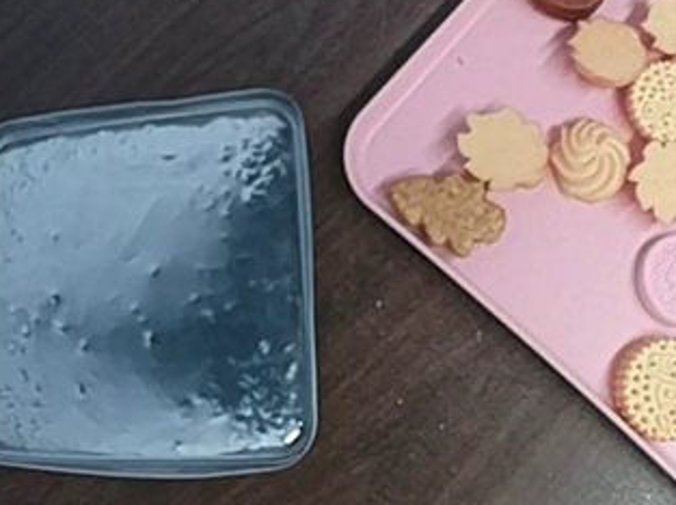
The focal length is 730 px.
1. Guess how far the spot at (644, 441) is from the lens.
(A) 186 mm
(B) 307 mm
(B)
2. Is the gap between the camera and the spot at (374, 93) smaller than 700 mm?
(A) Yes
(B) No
(A)
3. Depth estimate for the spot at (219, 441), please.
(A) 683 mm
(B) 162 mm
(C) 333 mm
(C)
